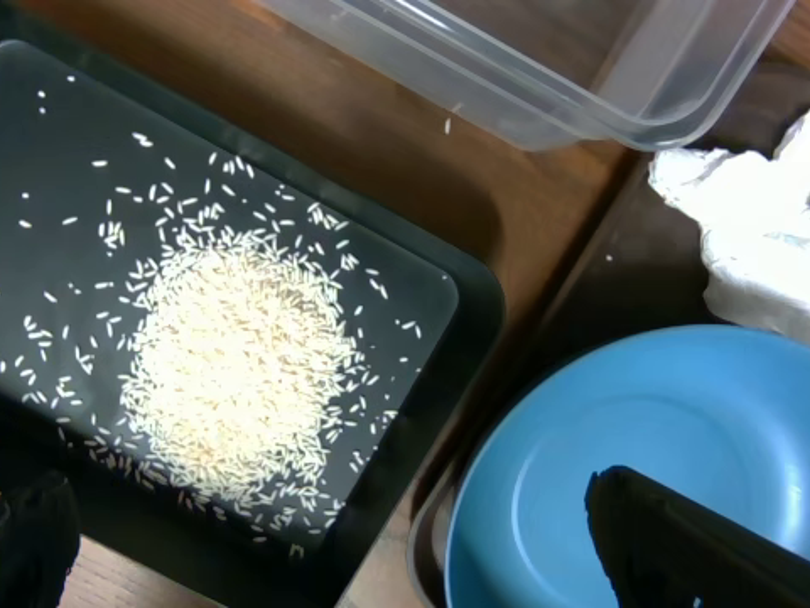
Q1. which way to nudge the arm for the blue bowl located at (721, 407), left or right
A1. right

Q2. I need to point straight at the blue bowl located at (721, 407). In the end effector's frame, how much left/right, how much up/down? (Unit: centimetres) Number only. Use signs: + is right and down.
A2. [18.6, 8.5]

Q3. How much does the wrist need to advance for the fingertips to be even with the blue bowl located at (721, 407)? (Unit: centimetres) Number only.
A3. 14.0

